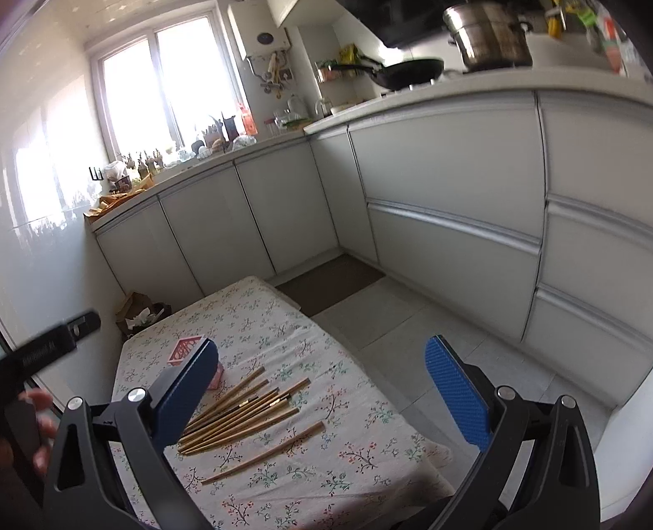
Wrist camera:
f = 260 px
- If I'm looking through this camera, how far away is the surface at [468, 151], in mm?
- The surface at [468, 151] appears at a camera distance of 515 millimeters.
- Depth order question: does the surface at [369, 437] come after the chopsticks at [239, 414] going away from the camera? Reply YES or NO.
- NO
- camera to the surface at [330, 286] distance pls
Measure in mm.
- Seen from the camera, the surface at [330, 286] lies at a depth of 1330 millimeters.
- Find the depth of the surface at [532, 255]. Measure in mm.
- The surface at [532, 255] is at a depth of 467 millimeters.
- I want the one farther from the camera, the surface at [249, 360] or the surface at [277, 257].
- Of the pair the surface at [249, 360] and the surface at [277, 257], the one farther out is the surface at [277, 257].
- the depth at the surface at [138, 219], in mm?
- The z-distance from the camera to the surface at [138, 219] is 972 millimeters.
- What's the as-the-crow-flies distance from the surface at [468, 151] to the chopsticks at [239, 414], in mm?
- The direct distance between the surface at [468, 151] and the chopsticks at [239, 414] works out to 760 millimeters.
